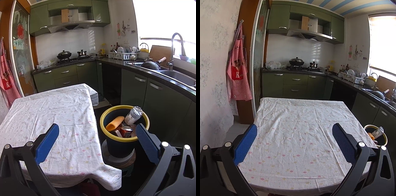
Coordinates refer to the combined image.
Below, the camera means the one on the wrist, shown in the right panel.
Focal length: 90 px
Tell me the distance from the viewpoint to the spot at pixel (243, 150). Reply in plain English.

The distance between the lens and the spot at pixel (243, 150) is 3 in.

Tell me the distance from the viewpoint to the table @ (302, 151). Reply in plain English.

The distance between the lens and the table @ (302, 151) is 12 in.

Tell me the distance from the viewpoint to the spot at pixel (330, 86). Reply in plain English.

The distance between the lens and the spot at pixel (330, 86) is 67 in.

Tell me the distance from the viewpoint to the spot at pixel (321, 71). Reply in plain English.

The distance between the lens and the spot at pixel (321, 71) is 75 in.

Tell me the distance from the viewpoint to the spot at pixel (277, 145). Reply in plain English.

The distance between the lens and the spot at pixel (277, 145) is 12 in.

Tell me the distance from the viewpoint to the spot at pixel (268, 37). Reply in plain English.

The distance between the lens and the spot at pixel (268, 37) is 67 in.

